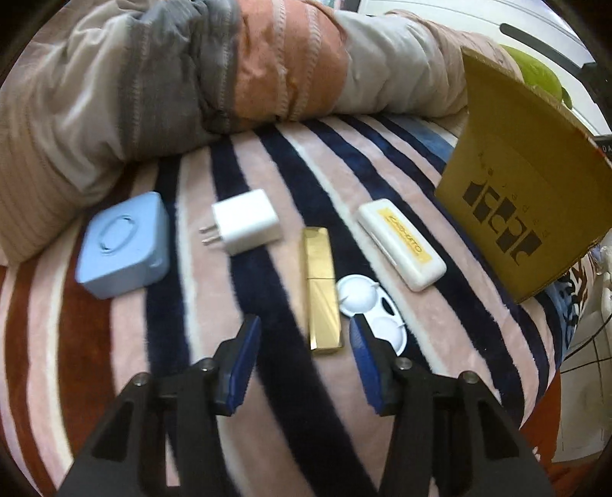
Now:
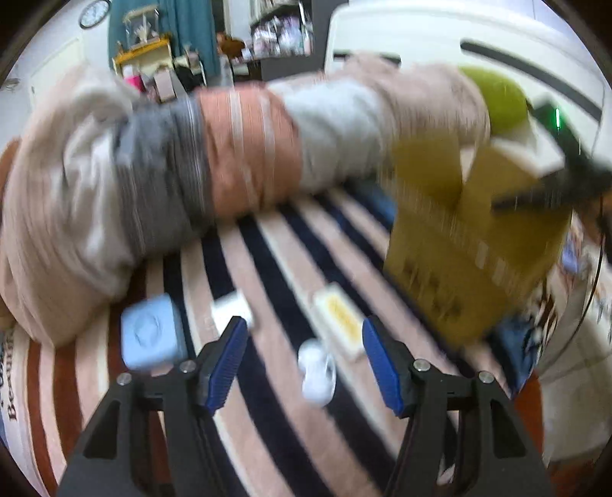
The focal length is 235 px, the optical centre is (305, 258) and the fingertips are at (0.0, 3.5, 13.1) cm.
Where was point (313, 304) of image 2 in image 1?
[359, 217]
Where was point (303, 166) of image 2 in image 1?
[346, 77]
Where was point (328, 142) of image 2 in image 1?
[377, 57]
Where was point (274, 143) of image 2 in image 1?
[319, 43]
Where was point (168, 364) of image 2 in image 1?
[136, 274]
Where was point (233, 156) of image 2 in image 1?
[268, 48]
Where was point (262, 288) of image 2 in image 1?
[287, 194]
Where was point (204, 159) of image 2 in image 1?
[234, 43]
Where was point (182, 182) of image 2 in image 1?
[202, 64]
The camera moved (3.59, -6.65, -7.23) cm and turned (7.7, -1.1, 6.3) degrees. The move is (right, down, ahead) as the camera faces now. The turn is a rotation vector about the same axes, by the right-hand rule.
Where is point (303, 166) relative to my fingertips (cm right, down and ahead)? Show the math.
Match in image 1: (346, 77)
Lens distortion: too large to triangulate
Estimated depth ≈ 32.2 cm
Right of the camera ≈ -0.4 cm
Down from the camera ≈ -13.3 cm
Offset = (right, down, depth) - fingertips = (-0.4, -13.3, 32.2) - (0.0, 3.5, 13.1) = (-0.4, -16.8, 19.1) cm
Would closing now pinch that exact spot? no
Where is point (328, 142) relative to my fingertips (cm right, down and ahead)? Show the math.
Match in image 1: (377, 57)
Lens distortion: too large to triangulate
Estimated depth ≈ 30.3 cm
Right of the camera ≈ 3.2 cm
Down from the camera ≈ -16.5 cm
Offset = (right, down, depth) - fingertips = (3.2, -16.5, 30.3) - (0.0, 3.5, 13.1) = (3.2, -20.0, 17.2) cm
Would closing now pinch that exact spot? no
